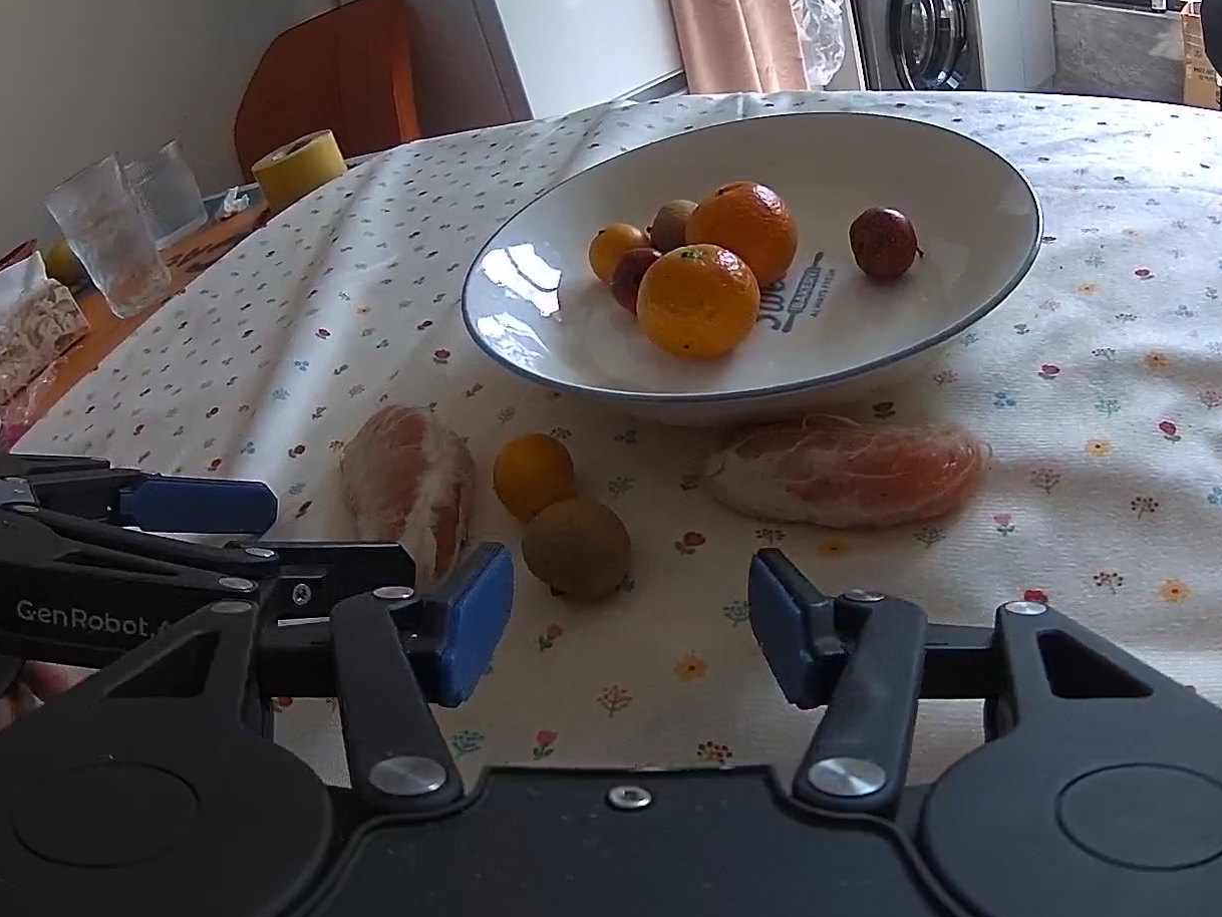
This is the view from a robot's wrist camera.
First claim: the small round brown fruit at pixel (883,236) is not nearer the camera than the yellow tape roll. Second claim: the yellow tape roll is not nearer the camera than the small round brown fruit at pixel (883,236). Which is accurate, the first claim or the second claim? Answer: the second claim
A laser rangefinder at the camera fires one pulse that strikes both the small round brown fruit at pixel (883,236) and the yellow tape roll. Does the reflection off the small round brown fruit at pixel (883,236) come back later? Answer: no
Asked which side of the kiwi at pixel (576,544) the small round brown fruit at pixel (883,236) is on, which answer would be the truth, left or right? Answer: right
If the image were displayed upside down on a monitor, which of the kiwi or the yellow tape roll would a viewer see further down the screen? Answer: the yellow tape roll
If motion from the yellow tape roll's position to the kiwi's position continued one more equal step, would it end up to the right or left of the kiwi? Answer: right
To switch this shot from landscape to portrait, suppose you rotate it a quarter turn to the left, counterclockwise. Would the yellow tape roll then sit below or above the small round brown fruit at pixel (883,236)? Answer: below
